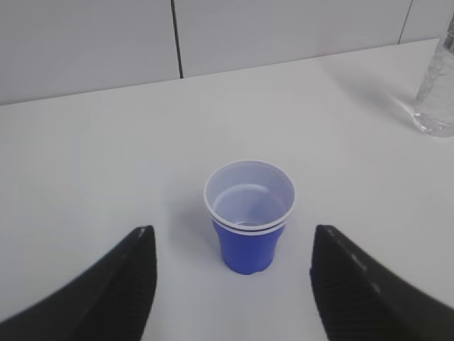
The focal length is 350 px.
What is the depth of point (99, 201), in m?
0.38
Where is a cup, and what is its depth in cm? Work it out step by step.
Location: (248, 214)
Opposite edges: (239, 161), (270, 263)
Span in pixels = √((270 - 239)² + (263 - 161)²) = 107 px
True span ≈ 9.3 cm
Depth = focal length × true span / span in pixels = 350 × 9.3 / 107 = 30.4 cm
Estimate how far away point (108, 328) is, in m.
0.08
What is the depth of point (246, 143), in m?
0.44
